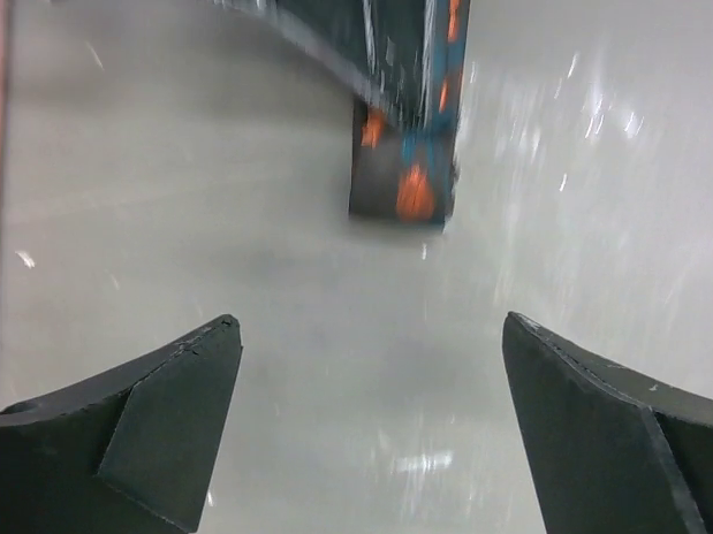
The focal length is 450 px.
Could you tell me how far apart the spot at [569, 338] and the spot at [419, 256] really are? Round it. The straight-line distance between the spot at [569, 338] and the spot at [419, 256] is 3 inches.
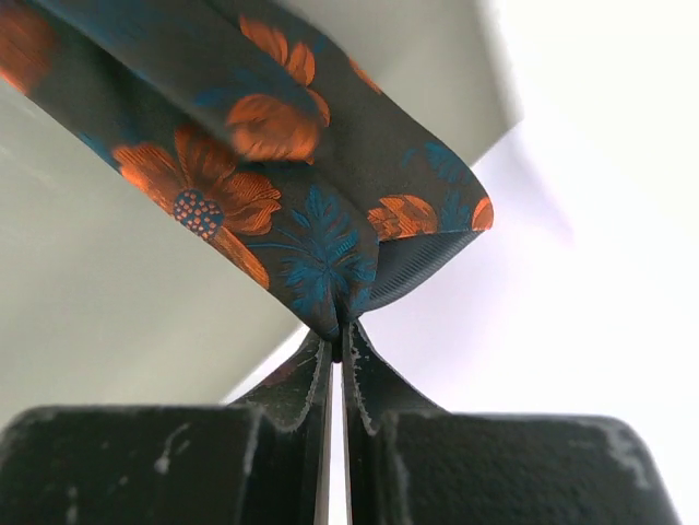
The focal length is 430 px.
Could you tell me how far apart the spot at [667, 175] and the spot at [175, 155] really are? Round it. The straight-line distance between the spot at [667, 175] and the spot at [175, 155] is 11 inches.
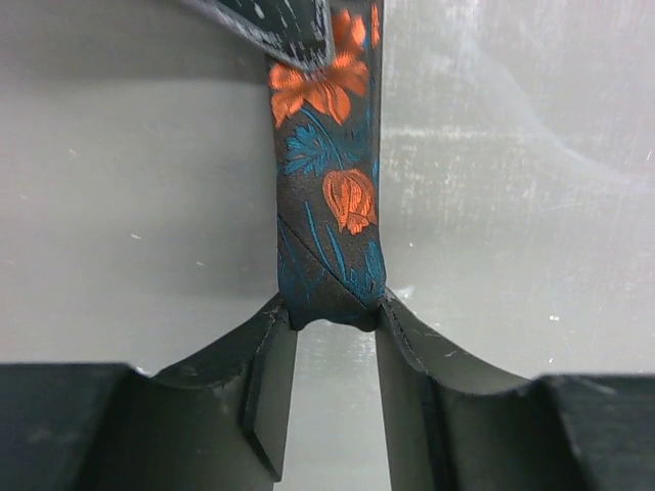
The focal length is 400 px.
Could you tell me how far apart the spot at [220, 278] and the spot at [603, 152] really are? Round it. The straight-line distance between the spot at [220, 278] and the spot at [603, 152] is 6 inches.
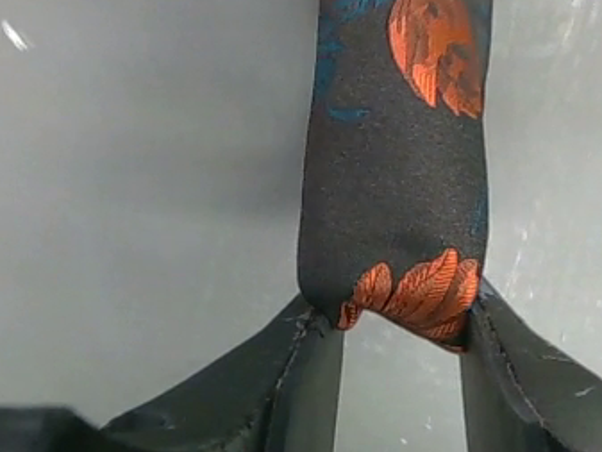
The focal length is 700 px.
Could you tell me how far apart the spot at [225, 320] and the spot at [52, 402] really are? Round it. The straight-line distance between the spot at [225, 320] and the spot at [52, 402] is 2 inches.
